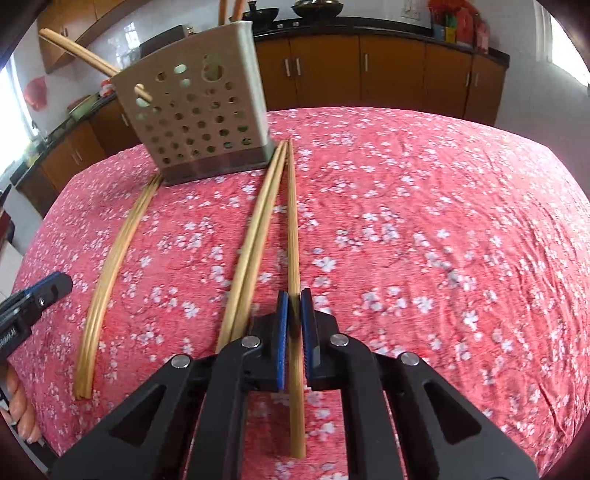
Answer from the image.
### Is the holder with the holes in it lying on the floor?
No, it is standing on the table.

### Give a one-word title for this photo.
Chopsticks

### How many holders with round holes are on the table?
One

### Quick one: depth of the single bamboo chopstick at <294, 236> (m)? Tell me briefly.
The camera is 0.158 m from the single bamboo chopstick at <294, 236>.

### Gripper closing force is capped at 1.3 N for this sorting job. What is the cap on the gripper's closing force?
1.3 N

